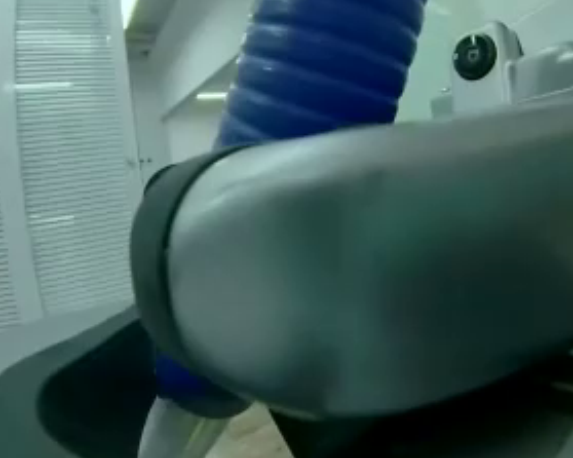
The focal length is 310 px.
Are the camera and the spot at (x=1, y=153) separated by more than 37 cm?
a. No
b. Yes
b
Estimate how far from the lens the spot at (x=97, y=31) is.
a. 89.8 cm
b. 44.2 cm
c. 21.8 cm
a
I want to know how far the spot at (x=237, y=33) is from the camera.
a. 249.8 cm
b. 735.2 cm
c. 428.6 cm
a
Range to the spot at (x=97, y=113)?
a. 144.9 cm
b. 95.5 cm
b
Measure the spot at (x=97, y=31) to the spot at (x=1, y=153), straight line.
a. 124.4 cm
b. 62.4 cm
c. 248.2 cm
b
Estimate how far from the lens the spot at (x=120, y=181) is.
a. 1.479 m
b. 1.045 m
b
